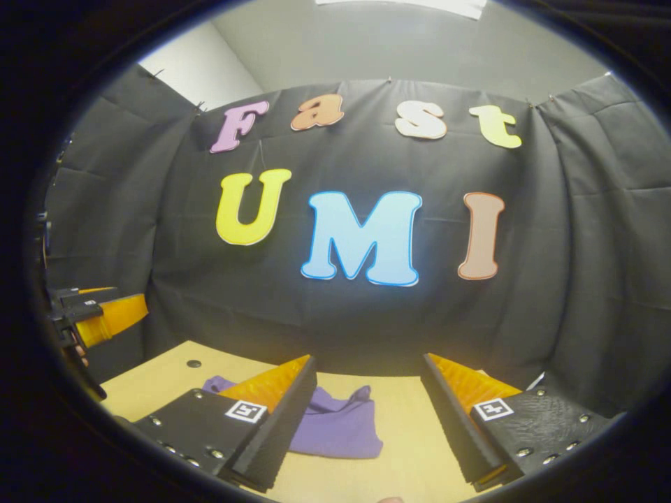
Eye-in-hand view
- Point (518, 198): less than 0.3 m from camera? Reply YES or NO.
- NO
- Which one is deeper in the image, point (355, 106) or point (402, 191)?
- Point (355, 106) is the farther one.
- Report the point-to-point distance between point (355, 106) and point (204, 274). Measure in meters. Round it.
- Straight line: 0.92 m.
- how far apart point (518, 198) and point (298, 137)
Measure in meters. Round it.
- It comes to 0.83 m.
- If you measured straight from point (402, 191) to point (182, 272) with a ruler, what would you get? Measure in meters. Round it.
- About 0.87 m, straight-line.
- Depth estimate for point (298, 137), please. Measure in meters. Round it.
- Its depth is about 0.74 m.
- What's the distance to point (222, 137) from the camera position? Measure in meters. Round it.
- Point (222, 137) sits about 0.82 m away.
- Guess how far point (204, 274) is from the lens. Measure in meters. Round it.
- Around 0.72 m.
